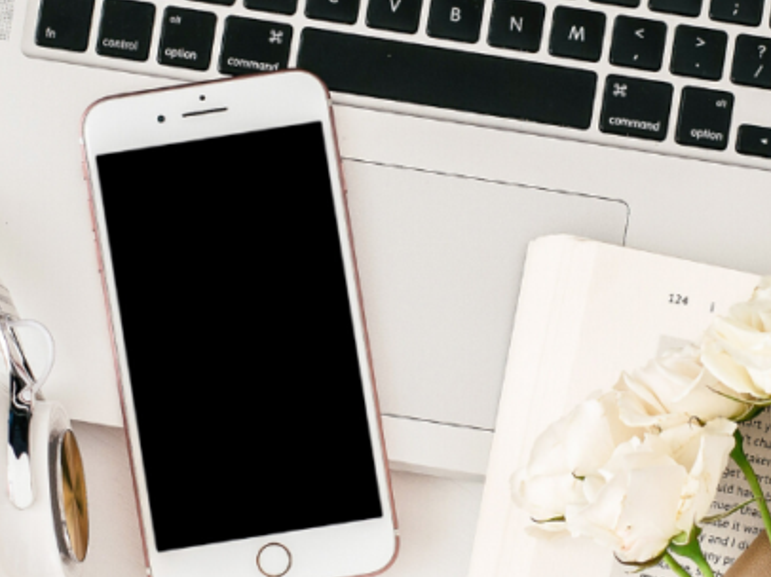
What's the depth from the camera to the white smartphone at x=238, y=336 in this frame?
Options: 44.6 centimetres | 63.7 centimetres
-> 44.6 centimetres
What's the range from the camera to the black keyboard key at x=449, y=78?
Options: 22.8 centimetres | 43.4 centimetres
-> 43.4 centimetres
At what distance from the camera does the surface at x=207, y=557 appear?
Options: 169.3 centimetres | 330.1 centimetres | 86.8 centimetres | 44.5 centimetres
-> 44.5 centimetres
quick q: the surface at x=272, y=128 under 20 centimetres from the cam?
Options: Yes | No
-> No
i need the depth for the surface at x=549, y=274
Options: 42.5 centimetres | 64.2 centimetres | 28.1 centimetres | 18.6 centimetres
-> 42.5 centimetres
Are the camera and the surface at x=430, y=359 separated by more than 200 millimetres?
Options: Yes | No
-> Yes
